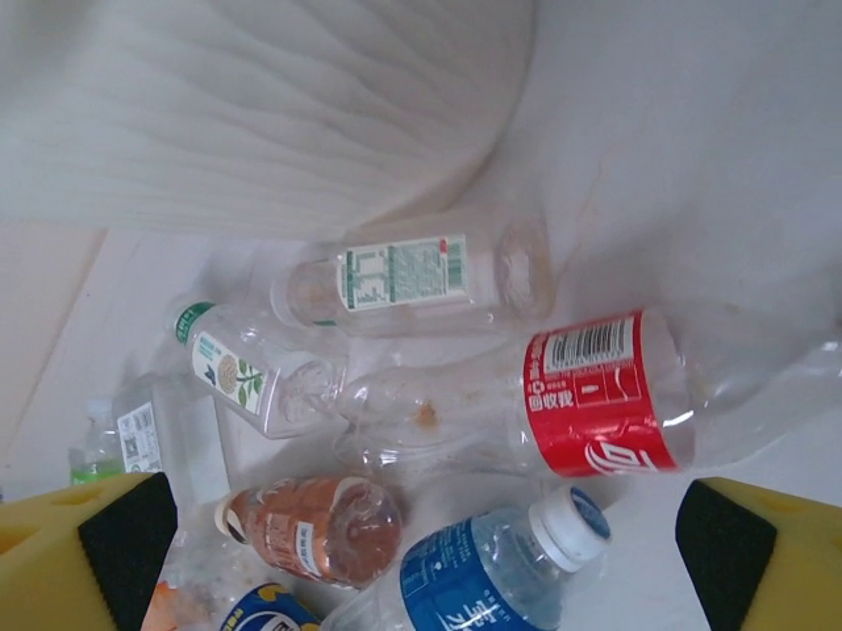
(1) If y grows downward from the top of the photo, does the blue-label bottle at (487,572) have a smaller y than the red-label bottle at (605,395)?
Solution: No
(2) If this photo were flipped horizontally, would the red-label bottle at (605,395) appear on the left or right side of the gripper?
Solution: Left
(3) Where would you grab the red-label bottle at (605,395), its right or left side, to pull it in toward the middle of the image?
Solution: Left
